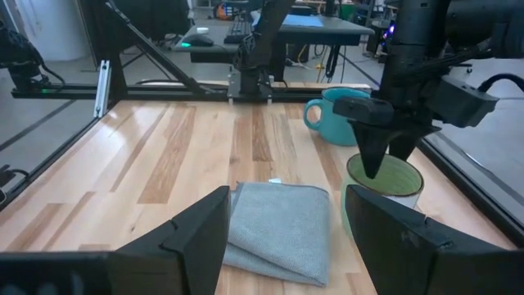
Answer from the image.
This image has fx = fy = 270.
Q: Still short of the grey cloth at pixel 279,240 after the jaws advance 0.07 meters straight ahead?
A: Yes.
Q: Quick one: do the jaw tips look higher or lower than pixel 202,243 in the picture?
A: Higher.
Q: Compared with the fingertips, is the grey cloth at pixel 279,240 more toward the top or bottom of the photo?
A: Bottom.
